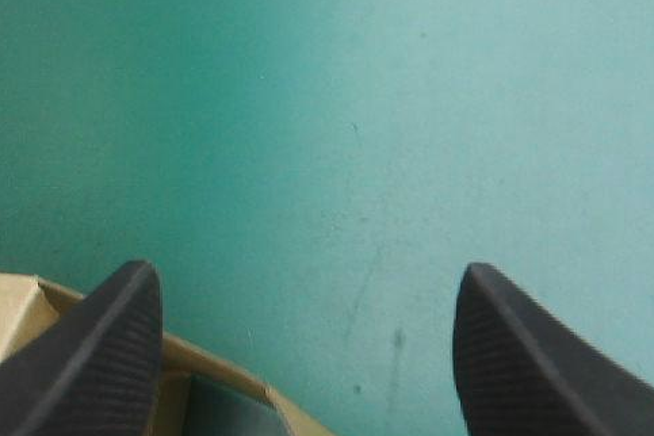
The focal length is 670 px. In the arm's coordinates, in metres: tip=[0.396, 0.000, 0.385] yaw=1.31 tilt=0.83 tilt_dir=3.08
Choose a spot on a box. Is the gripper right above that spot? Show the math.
Box: pixel (222, 429)
Spot straight below the gripper: (402, 415)
Error right in the image: about -0.109 m
Error up in the image: about -0.008 m
Image right, in the arm's axes = (cos(yaw), sin(yaw)) = (cos(1.31), sin(1.31)) = (0.258, 0.966)
Image up, in the arm's axes = (-sin(yaw), cos(yaw)) = (-0.966, 0.258)
Move = error right * image right + error up * image up = -0.109 * (0.258, 0.966) + (-0.008) * (-0.966, 0.258) = (-0.020, -0.107) m
New position = tip + move = (0.396, 0.000) + (-0.020, -0.107) = (0.376, -0.107) m
Length of the move = sqrt((-0.020)^2 + (-0.107)^2) = 0.109 m
Lined up (within 0.02 m)? 0.109 >= 0.02, so no
